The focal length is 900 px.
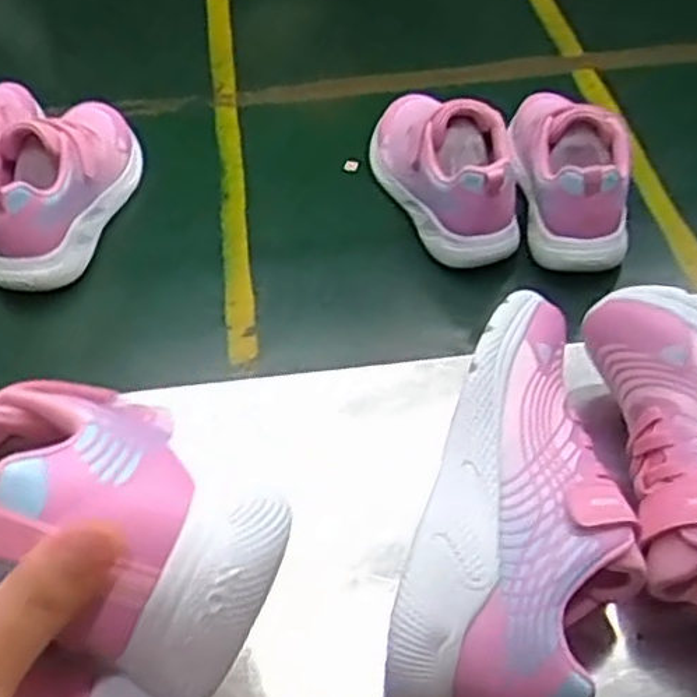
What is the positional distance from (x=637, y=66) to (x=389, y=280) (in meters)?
0.37

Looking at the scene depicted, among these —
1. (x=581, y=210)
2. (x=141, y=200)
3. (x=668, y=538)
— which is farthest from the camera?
(x=141, y=200)

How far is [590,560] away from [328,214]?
0.41 m

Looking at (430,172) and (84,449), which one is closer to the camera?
(84,449)

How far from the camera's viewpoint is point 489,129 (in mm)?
699

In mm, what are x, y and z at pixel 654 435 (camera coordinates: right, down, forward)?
(165, 47, 488)

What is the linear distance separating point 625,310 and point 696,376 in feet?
0.21

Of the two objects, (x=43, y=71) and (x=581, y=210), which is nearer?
(x=581, y=210)

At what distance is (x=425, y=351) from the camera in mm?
614

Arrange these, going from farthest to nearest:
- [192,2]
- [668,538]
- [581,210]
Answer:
[192,2]
[581,210]
[668,538]

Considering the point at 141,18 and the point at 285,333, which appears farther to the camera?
the point at 141,18

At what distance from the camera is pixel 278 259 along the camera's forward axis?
719 mm

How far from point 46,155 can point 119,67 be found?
565 millimetres

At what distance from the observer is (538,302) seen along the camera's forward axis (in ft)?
1.75

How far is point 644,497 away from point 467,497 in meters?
0.12

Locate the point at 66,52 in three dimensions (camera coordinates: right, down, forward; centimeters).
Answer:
(-37.1, -38.8, 118.4)

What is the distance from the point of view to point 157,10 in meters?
1.16

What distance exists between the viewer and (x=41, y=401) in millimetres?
300

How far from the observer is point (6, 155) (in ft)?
2.27

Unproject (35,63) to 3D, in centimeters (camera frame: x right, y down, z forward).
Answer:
(-41.2, -37.5, 118.5)

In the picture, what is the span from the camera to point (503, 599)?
0.41 meters

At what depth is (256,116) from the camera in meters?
0.85

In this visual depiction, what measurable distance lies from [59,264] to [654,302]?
431 millimetres
